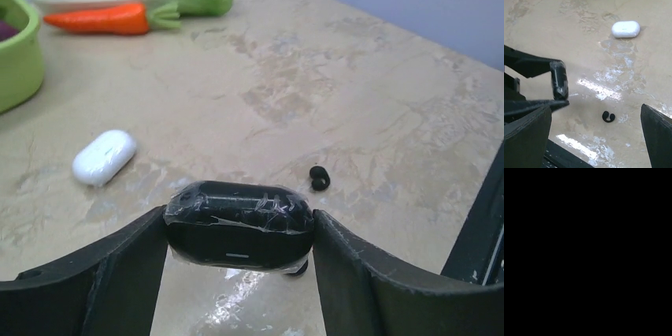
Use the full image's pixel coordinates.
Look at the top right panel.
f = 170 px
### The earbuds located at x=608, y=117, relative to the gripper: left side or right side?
Right

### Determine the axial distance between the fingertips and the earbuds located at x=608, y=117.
About 104 mm

